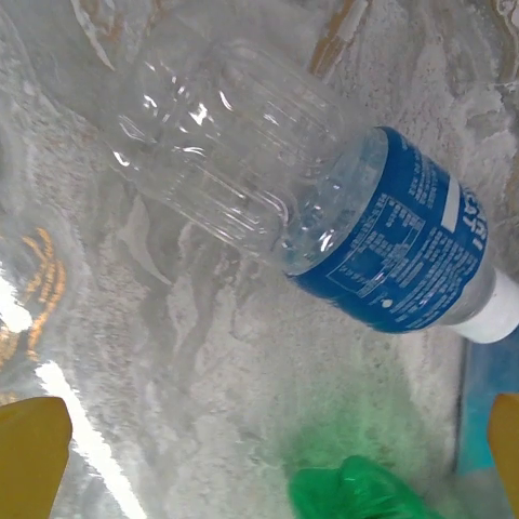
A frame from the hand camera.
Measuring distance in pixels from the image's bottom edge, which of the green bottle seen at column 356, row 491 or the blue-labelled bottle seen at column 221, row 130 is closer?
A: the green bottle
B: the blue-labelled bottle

A: the green bottle

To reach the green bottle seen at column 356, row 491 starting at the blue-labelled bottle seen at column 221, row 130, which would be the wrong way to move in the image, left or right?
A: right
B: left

B: left

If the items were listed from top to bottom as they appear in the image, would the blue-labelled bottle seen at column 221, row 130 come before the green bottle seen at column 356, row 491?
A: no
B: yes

B: yes

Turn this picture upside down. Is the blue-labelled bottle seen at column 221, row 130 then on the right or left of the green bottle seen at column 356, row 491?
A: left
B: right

B: right

